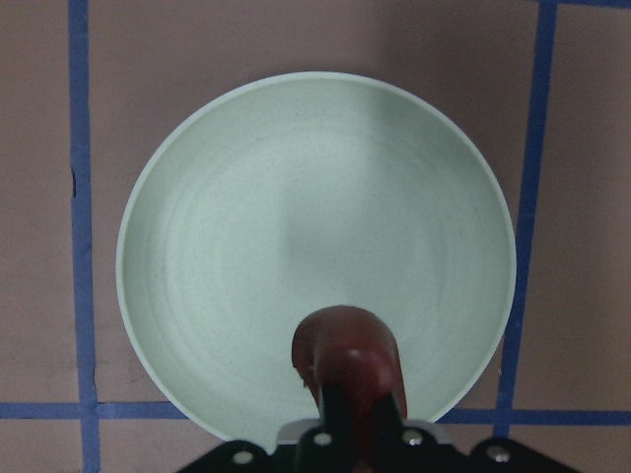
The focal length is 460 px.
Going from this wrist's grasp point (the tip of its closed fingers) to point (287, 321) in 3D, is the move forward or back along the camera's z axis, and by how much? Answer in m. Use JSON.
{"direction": "forward", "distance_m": 0.094}

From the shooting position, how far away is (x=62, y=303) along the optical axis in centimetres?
25.1

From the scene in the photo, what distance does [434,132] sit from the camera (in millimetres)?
229

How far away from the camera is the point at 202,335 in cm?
25.0

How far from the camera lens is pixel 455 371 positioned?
0.814ft

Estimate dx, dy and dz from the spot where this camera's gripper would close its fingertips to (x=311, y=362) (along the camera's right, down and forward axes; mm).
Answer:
(-15, -13, 5)

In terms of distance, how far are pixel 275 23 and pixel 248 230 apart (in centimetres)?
10.8

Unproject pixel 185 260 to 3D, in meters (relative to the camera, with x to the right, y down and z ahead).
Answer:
(-0.072, 0.013, 0.244)

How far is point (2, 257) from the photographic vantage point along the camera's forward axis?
0.246m

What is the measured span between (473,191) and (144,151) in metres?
0.174

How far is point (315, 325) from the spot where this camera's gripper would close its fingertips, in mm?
30

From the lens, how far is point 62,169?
0.790ft

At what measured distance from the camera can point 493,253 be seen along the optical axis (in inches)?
9.45

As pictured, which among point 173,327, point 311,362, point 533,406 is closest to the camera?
point 311,362

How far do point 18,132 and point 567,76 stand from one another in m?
0.294

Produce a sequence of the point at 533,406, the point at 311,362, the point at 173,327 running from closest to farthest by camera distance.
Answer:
the point at 311,362, the point at 173,327, the point at 533,406

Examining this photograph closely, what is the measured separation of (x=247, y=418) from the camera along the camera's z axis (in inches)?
9.79

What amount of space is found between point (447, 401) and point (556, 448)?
0.094 m

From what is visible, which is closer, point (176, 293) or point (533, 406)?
point (176, 293)

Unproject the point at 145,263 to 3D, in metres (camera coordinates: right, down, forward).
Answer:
(-0.089, 0.014, 0.233)

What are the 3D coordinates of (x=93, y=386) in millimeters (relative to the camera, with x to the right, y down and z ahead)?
(-129, 86, 259)

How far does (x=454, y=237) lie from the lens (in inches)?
9.77

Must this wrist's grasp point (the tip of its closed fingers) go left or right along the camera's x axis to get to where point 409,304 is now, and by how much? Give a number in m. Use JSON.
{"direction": "right", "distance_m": 0.039}

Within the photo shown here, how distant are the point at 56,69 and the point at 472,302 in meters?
0.251

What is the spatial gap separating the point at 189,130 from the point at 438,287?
0.155 m

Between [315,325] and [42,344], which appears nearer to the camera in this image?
[315,325]

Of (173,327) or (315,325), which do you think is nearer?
(315,325)
